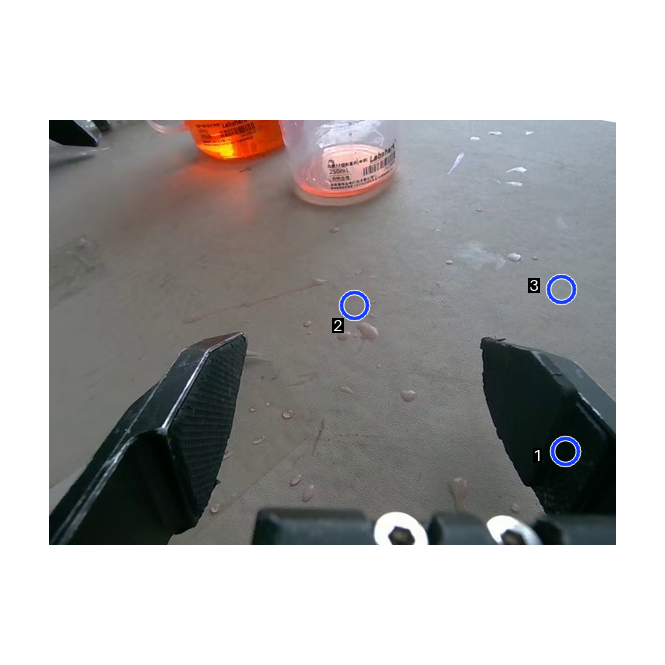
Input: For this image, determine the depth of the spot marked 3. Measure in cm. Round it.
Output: 14
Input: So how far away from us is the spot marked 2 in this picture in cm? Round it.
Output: 15
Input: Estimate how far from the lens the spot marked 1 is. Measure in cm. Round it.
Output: 7
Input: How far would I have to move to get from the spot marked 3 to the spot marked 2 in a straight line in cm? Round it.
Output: 8
